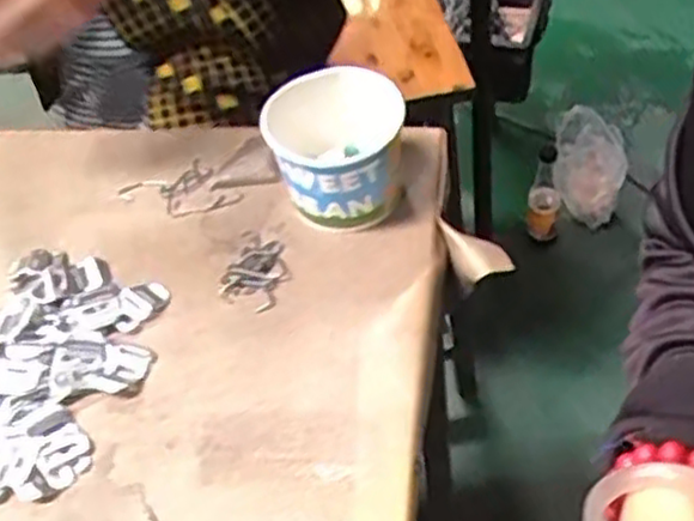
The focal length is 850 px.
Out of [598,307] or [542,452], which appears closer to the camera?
[542,452]

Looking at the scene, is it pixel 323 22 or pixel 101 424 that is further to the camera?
pixel 323 22

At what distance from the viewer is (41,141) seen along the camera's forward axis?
69.2 cm

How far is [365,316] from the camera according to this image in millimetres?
541

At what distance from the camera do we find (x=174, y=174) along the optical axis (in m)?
0.646

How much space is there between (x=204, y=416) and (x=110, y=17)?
0.377 meters

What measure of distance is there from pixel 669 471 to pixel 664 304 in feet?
0.352

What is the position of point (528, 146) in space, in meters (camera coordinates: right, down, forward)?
(0.403, -0.253, 1.884)

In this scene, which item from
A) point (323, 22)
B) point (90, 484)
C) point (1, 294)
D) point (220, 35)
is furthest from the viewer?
point (323, 22)

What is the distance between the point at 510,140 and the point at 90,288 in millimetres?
1387

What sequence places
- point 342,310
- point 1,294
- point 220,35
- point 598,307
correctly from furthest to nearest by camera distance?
1. point 598,307
2. point 220,35
3. point 1,294
4. point 342,310

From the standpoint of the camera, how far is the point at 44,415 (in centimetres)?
51.9

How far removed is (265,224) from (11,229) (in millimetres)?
193

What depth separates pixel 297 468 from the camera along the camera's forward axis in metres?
0.477

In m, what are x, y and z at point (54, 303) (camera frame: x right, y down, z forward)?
(-0.194, 0.029, 0.574)

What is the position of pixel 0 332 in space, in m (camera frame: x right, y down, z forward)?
(-0.222, 0.046, 0.555)

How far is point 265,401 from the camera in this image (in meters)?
0.511

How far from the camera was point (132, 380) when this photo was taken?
53.0 cm

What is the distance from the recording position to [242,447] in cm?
49.4

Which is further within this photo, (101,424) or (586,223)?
(586,223)

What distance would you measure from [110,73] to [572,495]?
3.099ft

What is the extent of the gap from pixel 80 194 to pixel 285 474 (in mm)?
298

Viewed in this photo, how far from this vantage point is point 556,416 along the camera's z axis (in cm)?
137.7
